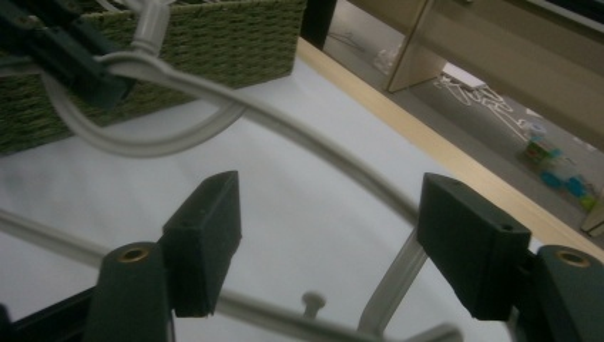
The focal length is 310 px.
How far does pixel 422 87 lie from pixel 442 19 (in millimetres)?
563

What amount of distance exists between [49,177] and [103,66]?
196 millimetres

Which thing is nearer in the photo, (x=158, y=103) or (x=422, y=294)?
(x=422, y=294)

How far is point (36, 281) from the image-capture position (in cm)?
22.9

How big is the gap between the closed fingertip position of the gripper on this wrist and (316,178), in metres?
0.243

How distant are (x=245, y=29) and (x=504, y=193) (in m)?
0.415

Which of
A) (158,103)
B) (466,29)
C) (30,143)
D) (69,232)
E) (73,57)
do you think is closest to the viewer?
(73,57)

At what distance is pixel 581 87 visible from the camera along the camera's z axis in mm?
1227

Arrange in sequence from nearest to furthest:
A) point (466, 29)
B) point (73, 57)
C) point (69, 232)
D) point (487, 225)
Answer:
point (487, 225), point (73, 57), point (69, 232), point (466, 29)

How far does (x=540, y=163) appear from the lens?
5.492 feet

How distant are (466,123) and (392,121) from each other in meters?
1.608

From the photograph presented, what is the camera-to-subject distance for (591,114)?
1.238 m

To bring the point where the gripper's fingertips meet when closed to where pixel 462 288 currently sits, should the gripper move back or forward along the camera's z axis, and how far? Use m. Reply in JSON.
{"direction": "back", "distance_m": 0.034}

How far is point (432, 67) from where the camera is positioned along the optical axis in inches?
80.07

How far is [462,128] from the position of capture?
1792 millimetres

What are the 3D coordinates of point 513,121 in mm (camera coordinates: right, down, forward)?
(1356, -314, 1966)

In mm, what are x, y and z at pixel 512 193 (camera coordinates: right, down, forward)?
(297, 31, 434)

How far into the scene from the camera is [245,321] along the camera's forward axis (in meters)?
0.234

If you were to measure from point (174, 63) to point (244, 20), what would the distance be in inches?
4.01

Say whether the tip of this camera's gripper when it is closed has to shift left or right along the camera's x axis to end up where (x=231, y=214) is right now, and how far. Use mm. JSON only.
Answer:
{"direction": "left", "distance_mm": 30}

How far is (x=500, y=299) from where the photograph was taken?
0.071 m

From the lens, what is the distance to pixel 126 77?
0.566 feet

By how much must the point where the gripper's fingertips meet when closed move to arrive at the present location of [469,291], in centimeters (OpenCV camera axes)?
(3.2, 2.3, -3.7)

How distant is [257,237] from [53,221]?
0.568 ft

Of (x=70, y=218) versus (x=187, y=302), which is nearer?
(x=187, y=302)

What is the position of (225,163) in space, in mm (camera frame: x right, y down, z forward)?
(-84, -9, 345)
